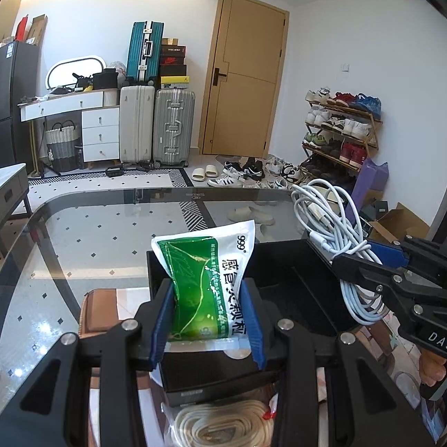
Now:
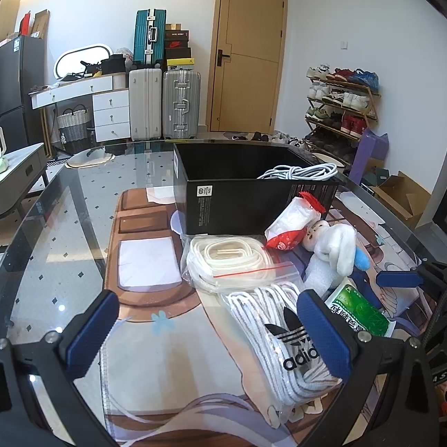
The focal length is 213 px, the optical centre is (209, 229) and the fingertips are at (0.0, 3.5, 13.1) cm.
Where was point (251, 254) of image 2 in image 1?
[250, 428]
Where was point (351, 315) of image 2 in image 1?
out of view
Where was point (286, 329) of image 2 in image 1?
out of view
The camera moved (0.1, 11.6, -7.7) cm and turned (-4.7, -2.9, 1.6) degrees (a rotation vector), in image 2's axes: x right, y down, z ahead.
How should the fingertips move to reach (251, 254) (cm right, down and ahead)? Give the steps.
In image 1: (250, 428)
Lens distortion: too large to triangulate
Depth ≈ 19.0 cm
Right of the camera ≈ 3.9 cm
Down from the camera ≈ 2.2 cm
From the fingertips = (right, down, depth) − fingertips = (3.9, 2.2, 19.0) − (0.0, 3.5, 13.1) = (3.9, -1.3, 5.9) cm
Is that point where the fingertips would close? no
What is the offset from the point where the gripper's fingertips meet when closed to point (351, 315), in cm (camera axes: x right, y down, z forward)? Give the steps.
In image 1: out of view, so can't triangulate
Depth ≈ 13.8 cm
Right of the camera ≈ 11.9 cm
Down from the camera ≈ 7.2 cm
From the fingertips = (right, down, depth) − fingertips = (11.9, 7.2, 13.8) − (0.0, 3.5, 13.1) = (11.9, 3.7, 0.7) cm
Is that point where the fingertips would close? no
